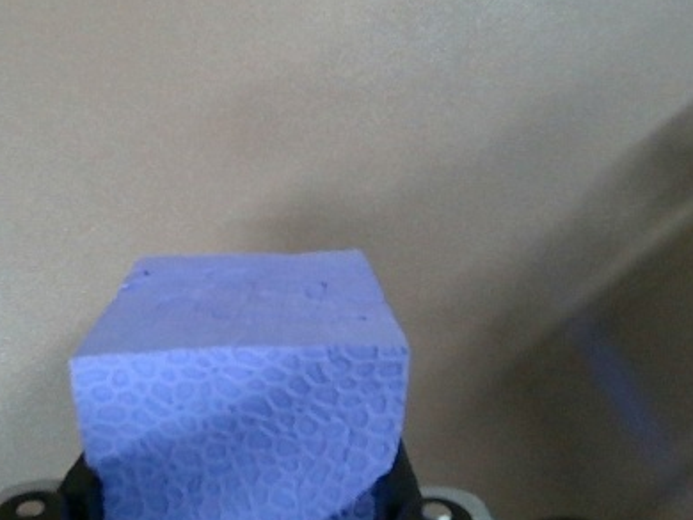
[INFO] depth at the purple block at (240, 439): 0.123 m
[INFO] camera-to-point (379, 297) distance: 0.143 m
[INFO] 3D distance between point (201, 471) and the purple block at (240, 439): 0.009 m
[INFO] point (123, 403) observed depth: 0.118 m
